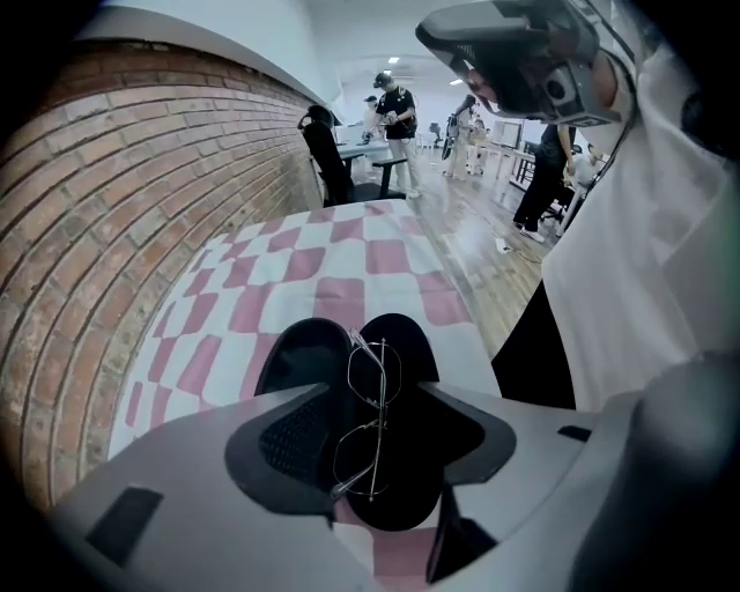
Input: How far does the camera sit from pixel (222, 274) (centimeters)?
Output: about 28.3 cm
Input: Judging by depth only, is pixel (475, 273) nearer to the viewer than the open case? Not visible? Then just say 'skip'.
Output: no
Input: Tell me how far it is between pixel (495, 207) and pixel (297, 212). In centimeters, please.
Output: about 244.2 cm
